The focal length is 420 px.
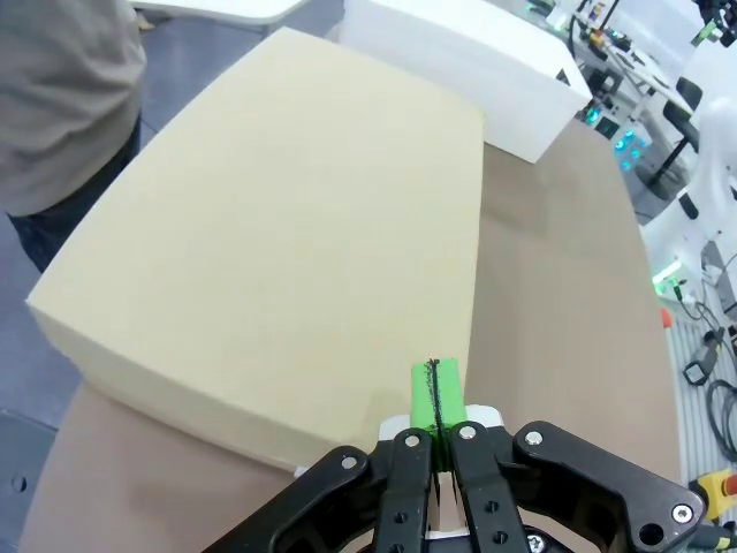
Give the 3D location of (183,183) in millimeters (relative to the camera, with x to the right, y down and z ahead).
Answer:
(-104, -56, 214)

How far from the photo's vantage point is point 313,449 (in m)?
0.18

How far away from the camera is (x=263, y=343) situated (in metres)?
0.18

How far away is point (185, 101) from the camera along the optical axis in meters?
1.69

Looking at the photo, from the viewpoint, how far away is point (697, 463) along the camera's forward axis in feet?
1.75

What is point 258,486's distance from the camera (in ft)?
0.83

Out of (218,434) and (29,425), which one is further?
(29,425)

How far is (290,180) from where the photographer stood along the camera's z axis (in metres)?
0.24

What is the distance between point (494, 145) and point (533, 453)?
0.55 m

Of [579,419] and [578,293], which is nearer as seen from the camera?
[579,419]

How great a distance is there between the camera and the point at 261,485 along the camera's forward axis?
0.836ft

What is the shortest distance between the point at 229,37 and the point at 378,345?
101.93 inches

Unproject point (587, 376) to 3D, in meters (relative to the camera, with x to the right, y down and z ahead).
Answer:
(0.227, 0.097, 0.389)

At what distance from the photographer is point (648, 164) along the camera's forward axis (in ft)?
8.29

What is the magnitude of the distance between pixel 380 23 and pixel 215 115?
0.990ft

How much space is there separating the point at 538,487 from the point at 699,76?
3.87 meters

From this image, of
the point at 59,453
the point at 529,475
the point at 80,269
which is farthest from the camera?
the point at 59,453
